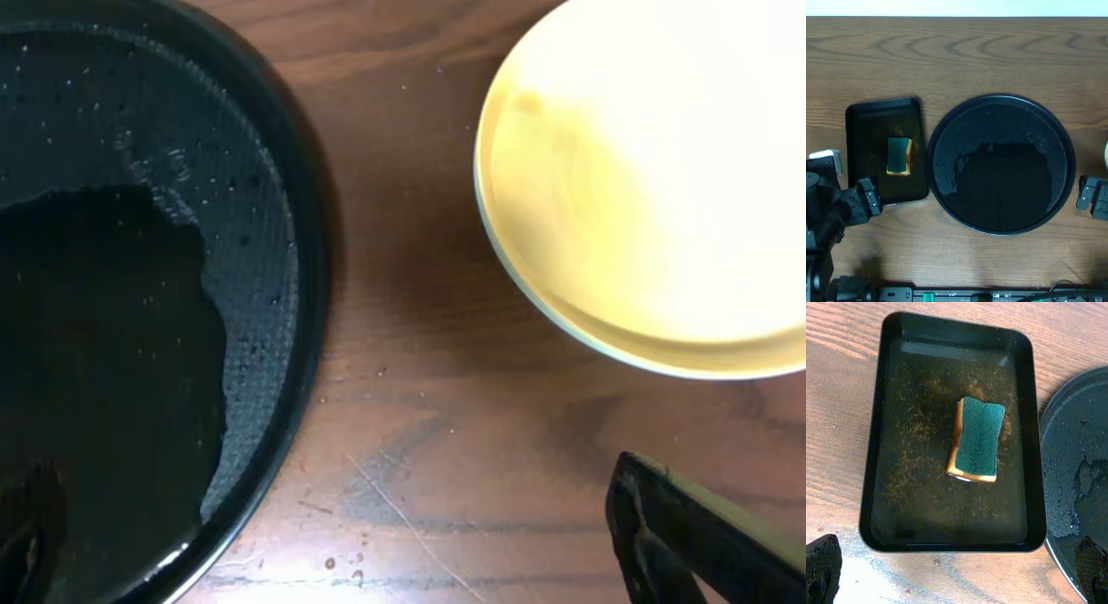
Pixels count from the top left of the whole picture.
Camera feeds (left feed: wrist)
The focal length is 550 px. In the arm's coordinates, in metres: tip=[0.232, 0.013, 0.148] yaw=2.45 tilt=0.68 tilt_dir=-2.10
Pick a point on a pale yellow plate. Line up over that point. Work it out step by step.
Pale yellow plate: pixel (688, 167)
Where the gripper would land: (379, 457)
Gap right in the image: about 0.148 m
Gap up in the image: about 0.133 m
Image right, in the arm's axes = (cos(yaw), sin(yaw)) = (cos(2.45), sin(2.45)) = (-0.770, 0.638)
Image up, in the arm's axes = (-sin(yaw), cos(yaw)) = (-0.638, -0.770)
Move = gap right * image right + gap up * image up = 0.148 * (-0.770, 0.638) + 0.133 * (-0.638, -0.770) = (-0.199, -0.008) m
Goal = tip + move = (0.232, 0.013) + (-0.199, -0.008) = (0.033, 0.005) m
Length of the move = sqrt((-0.199)^2 + (-0.008)^2) = 0.199 m
Already lined up (within 0.02 m)? 0.199 >= 0.02, so no
